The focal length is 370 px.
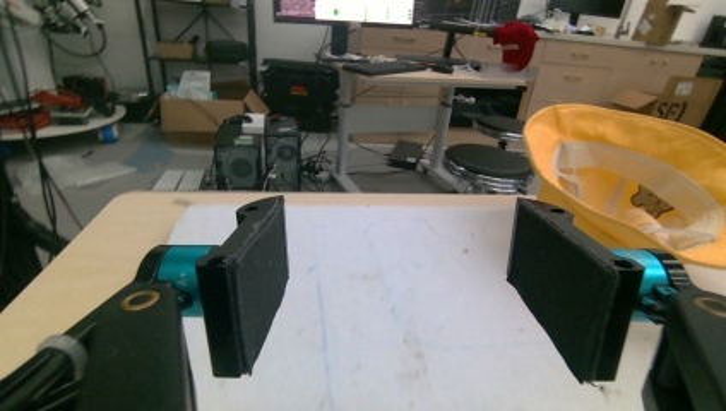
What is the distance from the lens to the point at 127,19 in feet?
8.26

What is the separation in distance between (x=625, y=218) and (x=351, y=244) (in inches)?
12.15

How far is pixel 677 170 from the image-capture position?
1.239 ft

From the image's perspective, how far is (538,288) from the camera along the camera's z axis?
0.299 ft

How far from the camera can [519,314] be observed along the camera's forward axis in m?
0.28

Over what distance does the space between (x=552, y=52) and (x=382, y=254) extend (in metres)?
2.87

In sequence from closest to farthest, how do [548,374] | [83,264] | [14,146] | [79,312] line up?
[548,374], [79,312], [83,264], [14,146]

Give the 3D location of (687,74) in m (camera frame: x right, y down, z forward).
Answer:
(2.493, -1.006, 2.838)

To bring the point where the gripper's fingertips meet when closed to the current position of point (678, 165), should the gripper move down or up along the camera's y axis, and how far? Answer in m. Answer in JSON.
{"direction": "up", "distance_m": 0.048}

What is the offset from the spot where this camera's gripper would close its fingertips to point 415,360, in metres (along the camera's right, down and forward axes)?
(0.024, 0.093, 0.126)

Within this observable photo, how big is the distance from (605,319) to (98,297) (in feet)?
1.10

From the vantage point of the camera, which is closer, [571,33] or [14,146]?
[14,146]

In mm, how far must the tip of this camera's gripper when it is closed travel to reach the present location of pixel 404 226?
283

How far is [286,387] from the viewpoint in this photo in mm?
215

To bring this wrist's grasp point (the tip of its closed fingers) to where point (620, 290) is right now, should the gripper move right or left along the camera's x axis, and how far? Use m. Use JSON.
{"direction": "right", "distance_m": 0.037}

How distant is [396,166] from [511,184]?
119.6 cm

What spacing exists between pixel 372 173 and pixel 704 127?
148.2 centimetres

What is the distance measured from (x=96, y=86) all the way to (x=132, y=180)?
1.11 m

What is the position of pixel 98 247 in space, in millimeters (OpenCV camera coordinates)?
(-246, 39, 342)

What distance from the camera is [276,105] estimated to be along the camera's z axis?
9.030ft

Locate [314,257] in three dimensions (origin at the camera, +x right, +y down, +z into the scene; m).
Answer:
(-0.044, 0.047, 0.330)

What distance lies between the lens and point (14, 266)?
89.3cm

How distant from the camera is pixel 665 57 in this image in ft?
9.05

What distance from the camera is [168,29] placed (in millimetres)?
2765

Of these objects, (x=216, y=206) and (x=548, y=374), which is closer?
(x=548, y=374)

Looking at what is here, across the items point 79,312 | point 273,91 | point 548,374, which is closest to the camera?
point 548,374

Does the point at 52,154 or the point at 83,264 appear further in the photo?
the point at 52,154
